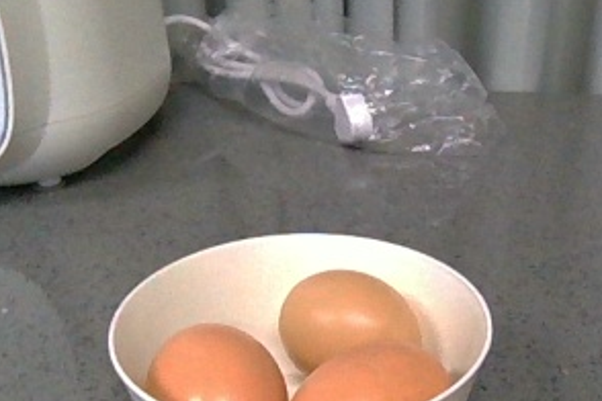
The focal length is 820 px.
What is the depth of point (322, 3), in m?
0.635
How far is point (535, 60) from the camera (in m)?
0.665
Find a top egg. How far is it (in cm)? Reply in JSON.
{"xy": [336, 312], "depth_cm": 27.2}
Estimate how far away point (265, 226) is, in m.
0.426
